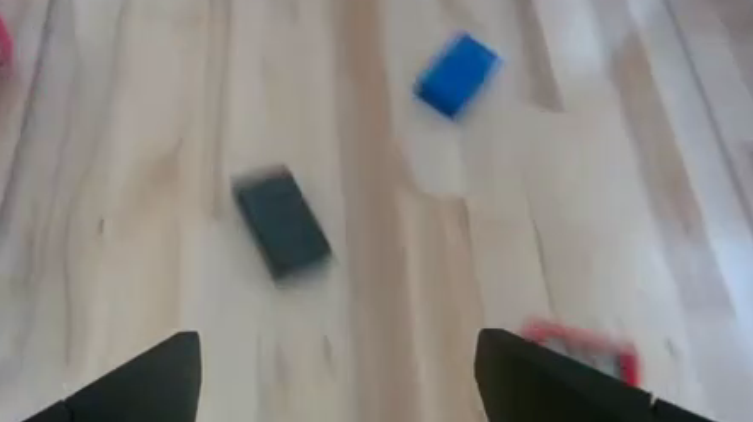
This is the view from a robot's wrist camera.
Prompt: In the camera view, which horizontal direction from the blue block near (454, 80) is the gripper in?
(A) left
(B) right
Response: A

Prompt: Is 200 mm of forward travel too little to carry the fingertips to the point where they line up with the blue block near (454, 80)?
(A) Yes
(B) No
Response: A

